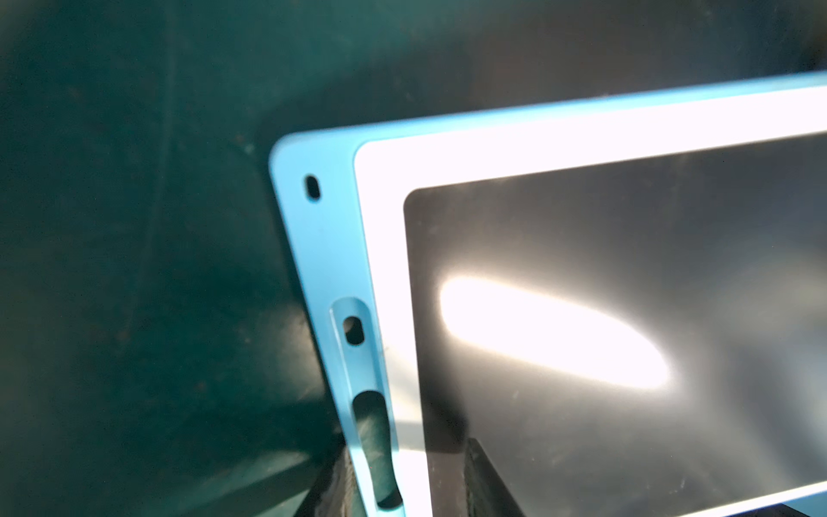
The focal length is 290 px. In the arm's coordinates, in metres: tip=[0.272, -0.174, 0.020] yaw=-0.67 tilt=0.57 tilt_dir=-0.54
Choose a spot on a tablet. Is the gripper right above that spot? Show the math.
Tablet: pixel (561, 268)
Where the gripper would land: (409, 439)
Offset right in the picture ~ 0.035 m
Offset up in the picture ~ 0.054 m
Picture right, in the arm's axes = (cos(yaw), sin(yaw)) = (cos(-0.67), sin(-0.67)) = (0.784, -0.621)
Picture up, in the arm's axes = (-sin(yaw), cos(yaw)) = (0.621, 0.784)
Move = offset right * picture right + offset up * picture up = 0.035 * (0.784, -0.621) + 0.054 * (0.621, 0.784) = (0.061, 0.021) m
Goal = tip + move = (0.272, -0.174) + (0.061, 0.021) = (0.333, -0.153) m
Distance to move = sqrt(0.061**2 + 0.021**2) = 0.065 m
Lined up (within 0.02 m)? 0.065 >= 0.02, so no
